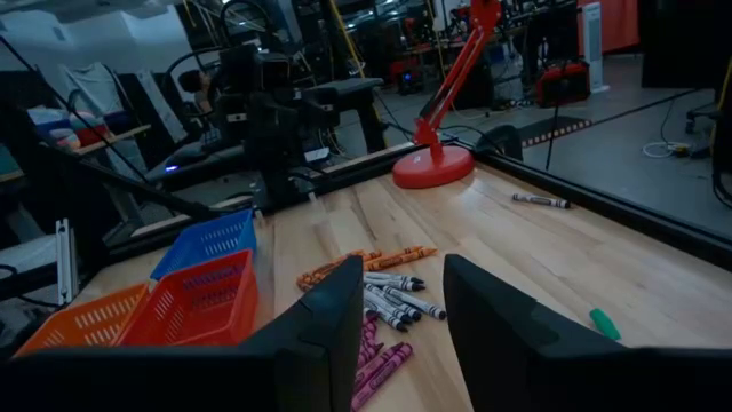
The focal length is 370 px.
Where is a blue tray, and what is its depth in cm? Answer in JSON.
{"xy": [222, 236], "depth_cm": 58.7}
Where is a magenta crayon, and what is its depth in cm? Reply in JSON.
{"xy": [400, 356], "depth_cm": 30.3}
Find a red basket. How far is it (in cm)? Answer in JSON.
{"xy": [197, 310], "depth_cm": 44.7}
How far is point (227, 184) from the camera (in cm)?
106.2
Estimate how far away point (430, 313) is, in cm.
34.2
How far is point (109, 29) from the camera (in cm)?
355.1
